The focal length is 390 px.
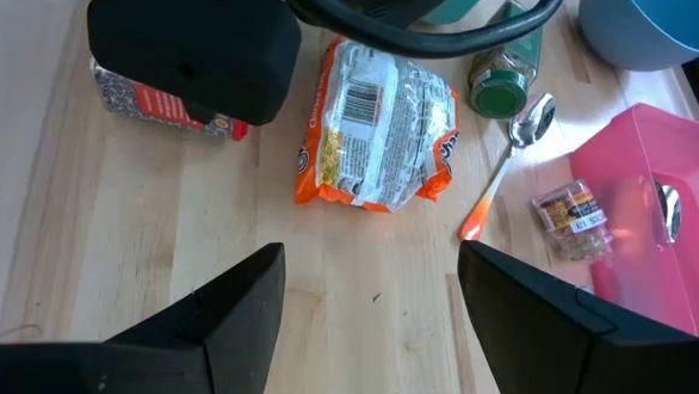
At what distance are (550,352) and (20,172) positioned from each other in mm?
257

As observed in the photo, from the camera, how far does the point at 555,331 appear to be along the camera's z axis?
72mm

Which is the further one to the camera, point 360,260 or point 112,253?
point 360,260

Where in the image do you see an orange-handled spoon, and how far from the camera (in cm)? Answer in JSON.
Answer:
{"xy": [507, 158], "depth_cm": 33.3}

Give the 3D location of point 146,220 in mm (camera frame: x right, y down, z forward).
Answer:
(-116, 13, 219)

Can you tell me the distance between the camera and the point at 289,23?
5.23 inches

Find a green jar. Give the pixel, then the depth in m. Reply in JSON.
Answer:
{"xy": [498, 86], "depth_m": 0.313}

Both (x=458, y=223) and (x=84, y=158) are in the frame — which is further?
(x=458, y=223)

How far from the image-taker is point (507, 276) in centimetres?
8.8

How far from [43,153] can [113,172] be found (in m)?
0.037

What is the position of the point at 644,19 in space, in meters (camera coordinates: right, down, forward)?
(0.278, -0.167, 0.365)

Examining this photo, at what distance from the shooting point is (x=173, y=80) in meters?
0.120

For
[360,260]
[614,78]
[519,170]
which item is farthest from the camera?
[614,78]

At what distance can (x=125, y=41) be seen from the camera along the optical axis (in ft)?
0.361

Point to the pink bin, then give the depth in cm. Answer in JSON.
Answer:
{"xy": [655, 223], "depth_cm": 28.2}

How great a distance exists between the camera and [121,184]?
22.1cm

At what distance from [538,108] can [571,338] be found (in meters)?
0.312

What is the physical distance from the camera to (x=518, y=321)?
0.277 feet

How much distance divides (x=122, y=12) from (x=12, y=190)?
15.6 cm

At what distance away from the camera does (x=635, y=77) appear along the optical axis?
1.508 ft
